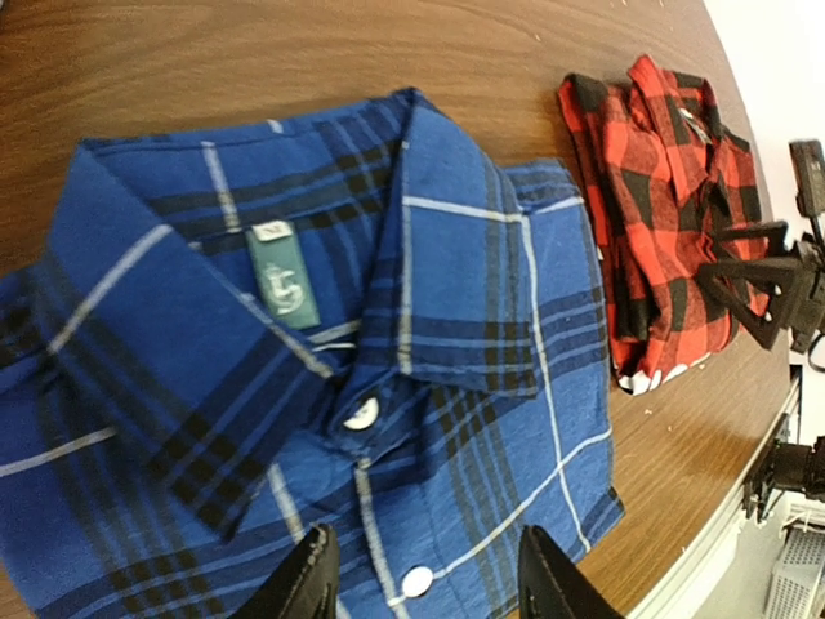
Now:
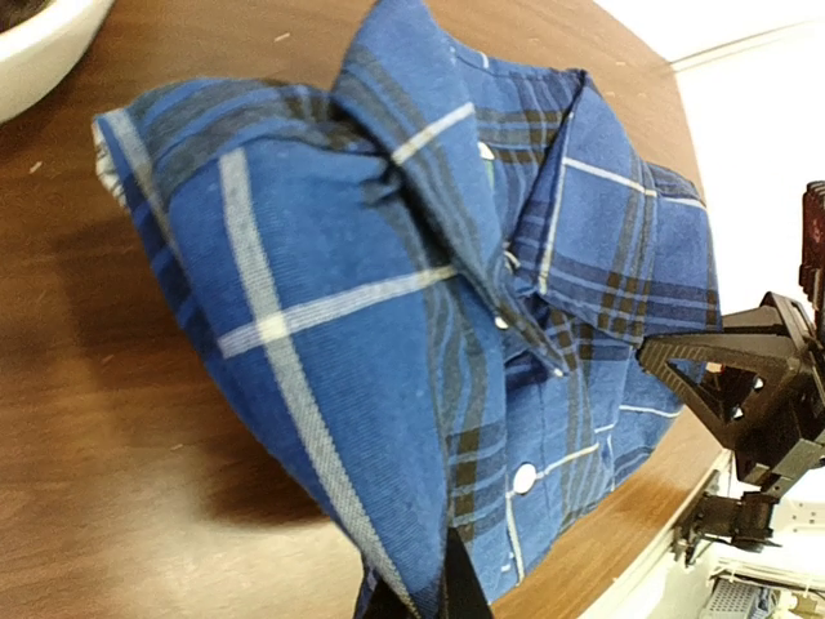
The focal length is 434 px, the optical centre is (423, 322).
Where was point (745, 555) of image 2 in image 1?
[817, 503]
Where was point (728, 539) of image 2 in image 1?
[802, 487]
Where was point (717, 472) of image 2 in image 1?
[786, 416]
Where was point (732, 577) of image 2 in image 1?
[806, 526]
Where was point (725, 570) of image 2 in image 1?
[798, 519]
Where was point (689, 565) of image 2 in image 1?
[761, 520]
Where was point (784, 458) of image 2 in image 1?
out of view
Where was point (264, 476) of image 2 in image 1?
hidden
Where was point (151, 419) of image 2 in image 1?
hidden
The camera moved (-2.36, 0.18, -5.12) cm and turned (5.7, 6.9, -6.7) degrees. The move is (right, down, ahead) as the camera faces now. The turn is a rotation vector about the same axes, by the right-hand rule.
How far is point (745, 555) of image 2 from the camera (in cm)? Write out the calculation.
In image 1: (817, 503)
Lens distortion: too large to triangulate
Depth by eye ≈ 62.7 cm
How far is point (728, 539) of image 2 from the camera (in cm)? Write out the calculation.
In image 1: (802, 487)
Lens distortion: too large to triangulate
Depth by eye ≈ 47.8 cm
